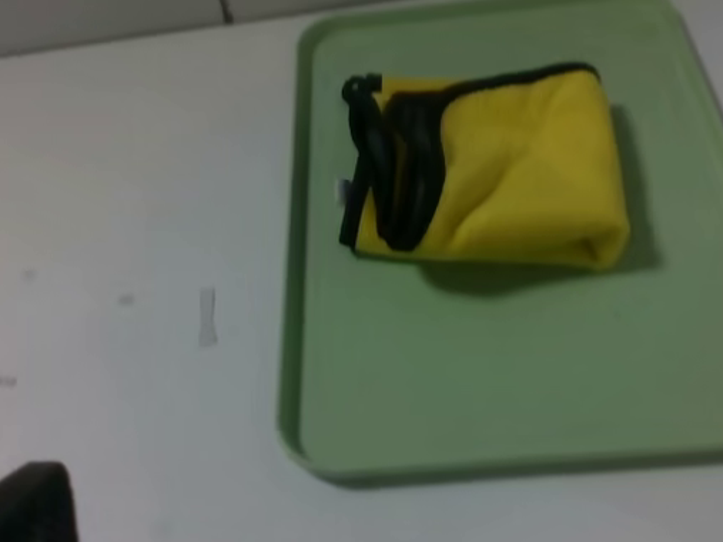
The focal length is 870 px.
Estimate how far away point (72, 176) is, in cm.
57.4
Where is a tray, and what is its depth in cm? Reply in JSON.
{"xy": [425, 371], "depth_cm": 45.8}
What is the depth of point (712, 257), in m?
0.494
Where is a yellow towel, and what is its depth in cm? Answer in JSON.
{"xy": [494, 169], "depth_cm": 48.5}
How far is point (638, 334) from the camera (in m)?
0.464
